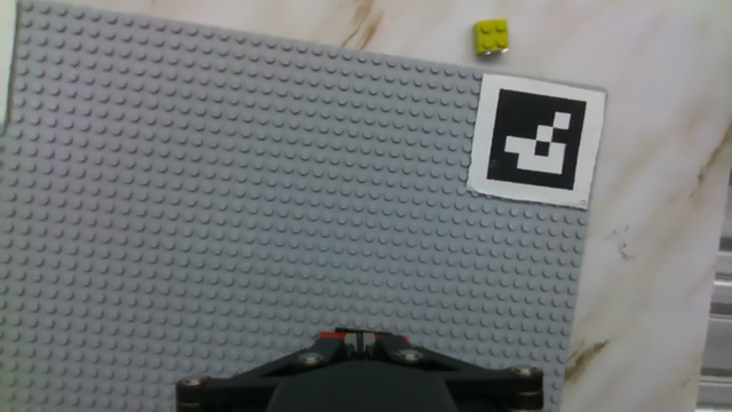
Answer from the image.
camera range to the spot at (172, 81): 267 mm
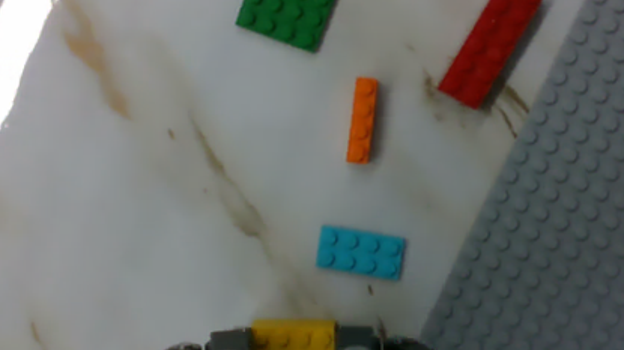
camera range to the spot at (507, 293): 258 mm
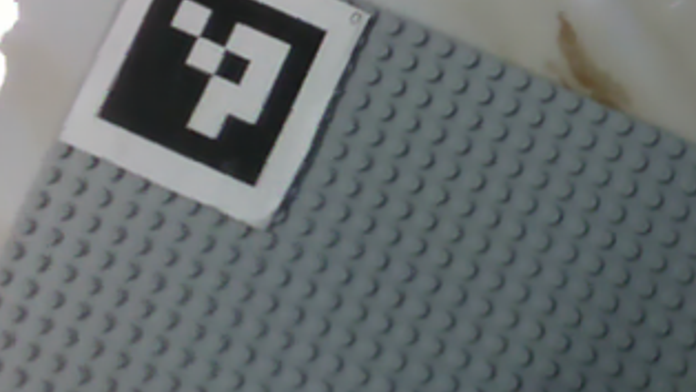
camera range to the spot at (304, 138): 290 mm
